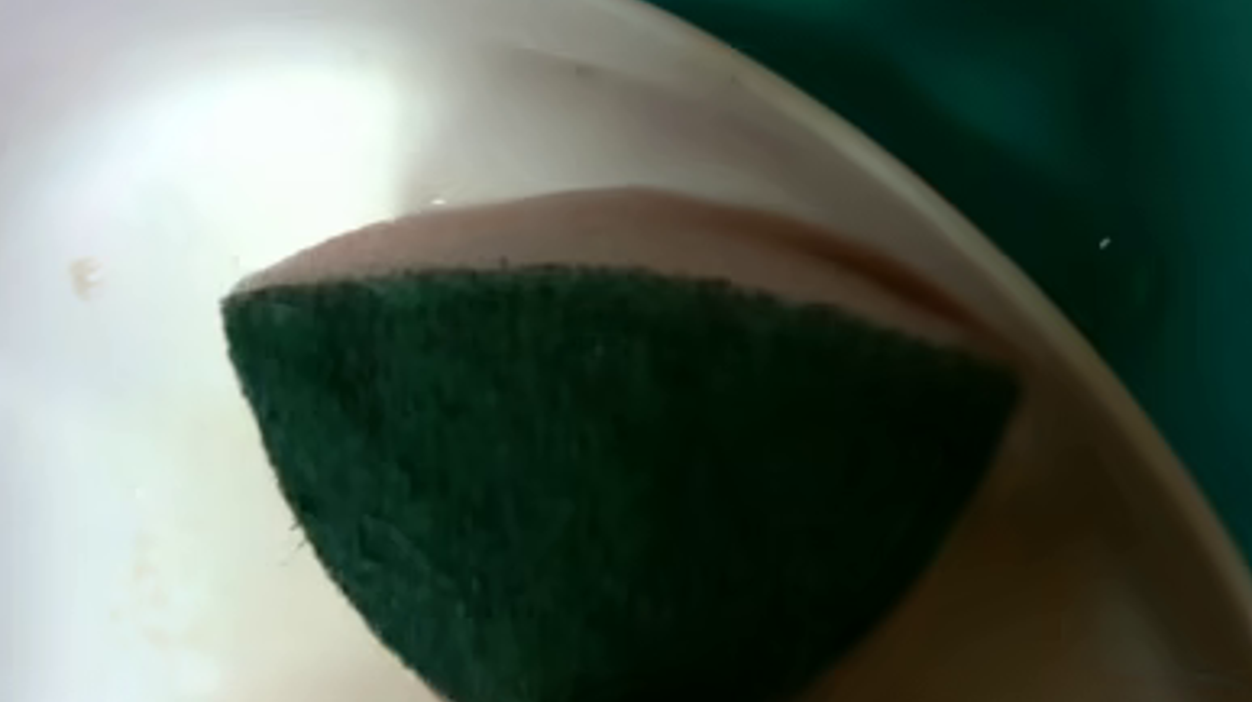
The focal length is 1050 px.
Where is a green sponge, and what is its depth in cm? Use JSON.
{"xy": [613, 490], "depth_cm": 7.5}
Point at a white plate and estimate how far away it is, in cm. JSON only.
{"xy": [14, 490], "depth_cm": 12.4}
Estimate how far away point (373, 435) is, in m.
0.080
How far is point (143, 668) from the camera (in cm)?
12.5
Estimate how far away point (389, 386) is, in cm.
7.9
